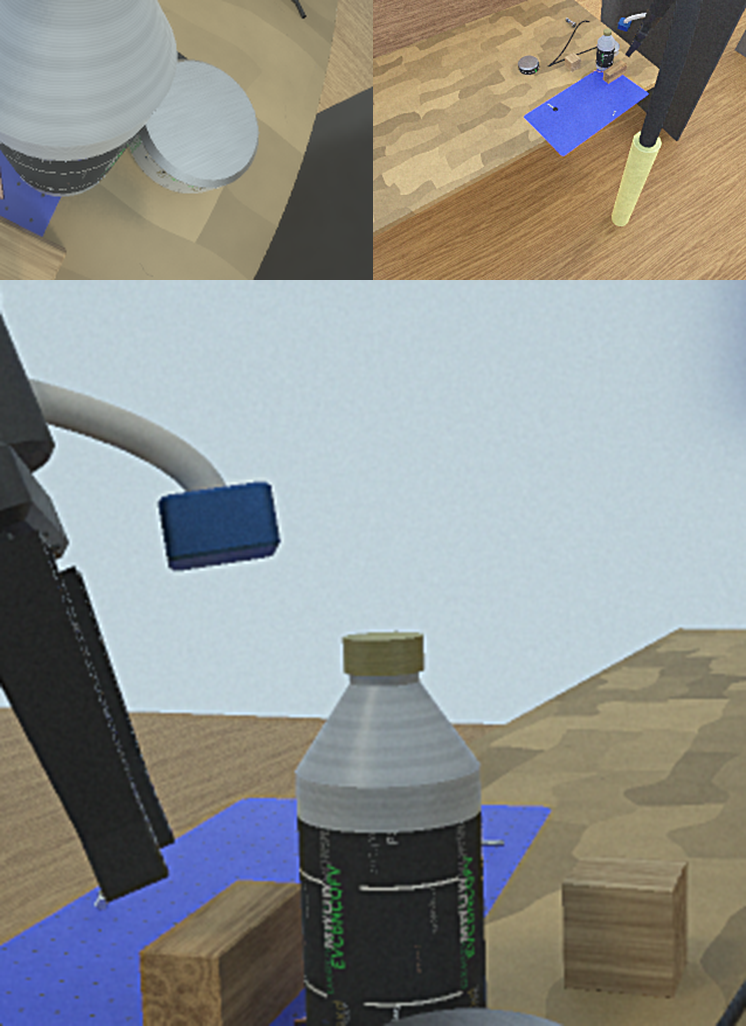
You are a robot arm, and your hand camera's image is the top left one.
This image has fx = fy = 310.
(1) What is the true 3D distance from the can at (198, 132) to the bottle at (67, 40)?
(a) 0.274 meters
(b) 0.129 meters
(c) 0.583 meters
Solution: b
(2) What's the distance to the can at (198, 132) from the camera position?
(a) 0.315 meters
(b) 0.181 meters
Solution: b
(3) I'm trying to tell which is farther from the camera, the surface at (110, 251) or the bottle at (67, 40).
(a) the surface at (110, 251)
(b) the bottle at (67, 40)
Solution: a
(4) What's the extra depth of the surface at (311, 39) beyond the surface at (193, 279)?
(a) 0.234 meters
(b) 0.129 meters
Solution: b
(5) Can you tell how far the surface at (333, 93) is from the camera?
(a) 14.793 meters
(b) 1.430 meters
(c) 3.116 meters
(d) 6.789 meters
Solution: b
